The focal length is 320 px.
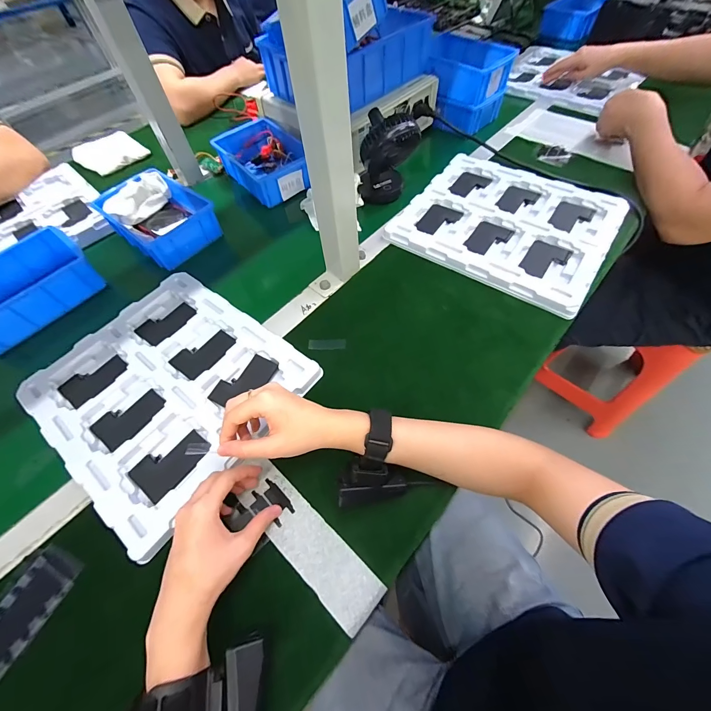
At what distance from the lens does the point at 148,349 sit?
451 millimetres

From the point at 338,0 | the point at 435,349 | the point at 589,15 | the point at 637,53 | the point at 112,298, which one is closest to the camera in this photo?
the point at 338,0

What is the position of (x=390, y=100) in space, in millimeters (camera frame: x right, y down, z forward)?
(70, -504, 638)

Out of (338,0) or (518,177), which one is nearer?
(338,0)

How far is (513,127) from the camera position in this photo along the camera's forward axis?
722mm

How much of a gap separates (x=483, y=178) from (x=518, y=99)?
0.378 metres

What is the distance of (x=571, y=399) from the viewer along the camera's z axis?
3.433 feet

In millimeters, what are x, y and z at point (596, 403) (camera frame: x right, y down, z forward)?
(732, 147, 979)

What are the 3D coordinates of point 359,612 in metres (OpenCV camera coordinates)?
(0.003, 0.239, 0.300)

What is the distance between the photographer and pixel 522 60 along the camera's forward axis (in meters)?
0.869

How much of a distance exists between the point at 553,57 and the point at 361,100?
0.676 meters

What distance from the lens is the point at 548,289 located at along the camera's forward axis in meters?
0.458

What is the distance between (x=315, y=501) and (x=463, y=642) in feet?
1.149

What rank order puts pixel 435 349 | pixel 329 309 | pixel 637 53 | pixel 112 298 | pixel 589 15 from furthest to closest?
pixel 589 15
pixel 637 53
pixel 112 298
pixel 329 309
pixel 435 349

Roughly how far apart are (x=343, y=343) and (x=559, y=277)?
33.1 centimetres

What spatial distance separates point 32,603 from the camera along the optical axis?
0.319 meters

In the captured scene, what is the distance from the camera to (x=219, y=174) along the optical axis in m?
0.691

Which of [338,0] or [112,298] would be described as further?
[112,298]

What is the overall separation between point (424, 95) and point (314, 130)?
495mm

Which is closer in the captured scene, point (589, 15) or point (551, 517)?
point (551, 517)

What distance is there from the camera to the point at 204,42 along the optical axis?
86.2 centimetres

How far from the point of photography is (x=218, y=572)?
27.7cm

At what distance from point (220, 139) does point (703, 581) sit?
861mm
